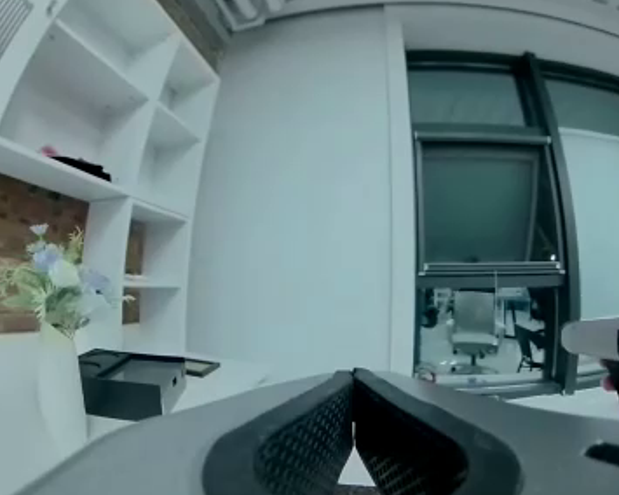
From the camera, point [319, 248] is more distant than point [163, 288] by 19 centimeters.
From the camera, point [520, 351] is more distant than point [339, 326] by 17 centimeters.
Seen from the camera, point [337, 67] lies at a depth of 124 centimeters.
